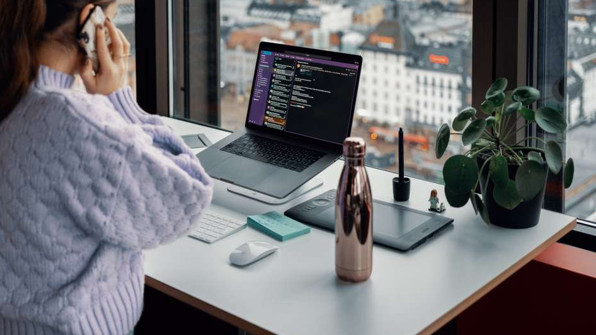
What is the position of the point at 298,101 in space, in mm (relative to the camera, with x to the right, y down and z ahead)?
(1, -179, 2056)

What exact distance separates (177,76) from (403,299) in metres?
1.92

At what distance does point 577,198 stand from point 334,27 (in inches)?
37.1

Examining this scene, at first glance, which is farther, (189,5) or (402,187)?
(189,5)

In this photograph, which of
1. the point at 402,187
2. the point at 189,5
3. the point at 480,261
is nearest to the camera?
the point at 480,261

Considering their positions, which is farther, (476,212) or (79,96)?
(476,212)

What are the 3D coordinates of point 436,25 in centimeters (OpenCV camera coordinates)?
(41, -42, 225)

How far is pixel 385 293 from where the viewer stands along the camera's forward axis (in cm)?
143

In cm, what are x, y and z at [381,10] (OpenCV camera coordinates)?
(26, -49, 238)

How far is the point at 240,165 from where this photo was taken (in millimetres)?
2052

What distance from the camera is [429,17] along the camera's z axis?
2.27 metres

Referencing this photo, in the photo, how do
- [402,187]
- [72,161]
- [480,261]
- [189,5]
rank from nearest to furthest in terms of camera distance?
[72,161], [480,261], [402,187], [189,5]

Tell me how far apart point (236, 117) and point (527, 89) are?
141 centimetres

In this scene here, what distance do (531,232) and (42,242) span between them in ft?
3.54

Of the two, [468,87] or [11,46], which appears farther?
[468,87]

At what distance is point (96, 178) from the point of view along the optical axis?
120cm

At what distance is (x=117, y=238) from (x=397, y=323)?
49cm

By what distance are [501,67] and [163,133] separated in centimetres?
104

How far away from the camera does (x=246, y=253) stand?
5.14ft

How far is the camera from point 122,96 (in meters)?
1.47

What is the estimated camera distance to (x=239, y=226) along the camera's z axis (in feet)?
5.79

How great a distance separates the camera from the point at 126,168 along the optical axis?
1.22m

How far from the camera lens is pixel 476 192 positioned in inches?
80.0
